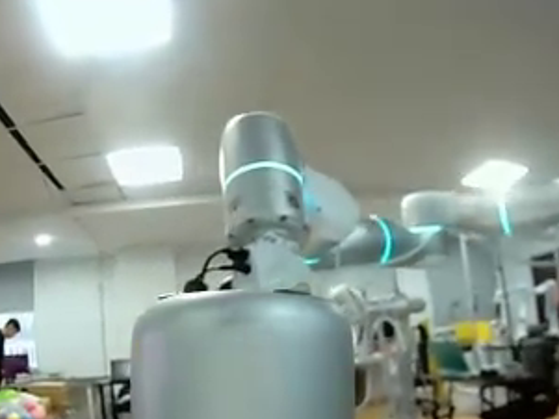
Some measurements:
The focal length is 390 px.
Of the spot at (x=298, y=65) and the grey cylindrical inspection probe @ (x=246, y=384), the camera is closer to the grey cylindrical inspection probe @ (x=246, y=384).
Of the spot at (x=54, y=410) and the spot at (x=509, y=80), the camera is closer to the spot at (x=54, y=410).
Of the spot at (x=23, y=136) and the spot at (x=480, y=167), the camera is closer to the spot at (x=23, y=136).
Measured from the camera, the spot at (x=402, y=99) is 2.75m away.
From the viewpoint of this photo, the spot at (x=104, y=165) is 3.11m away.
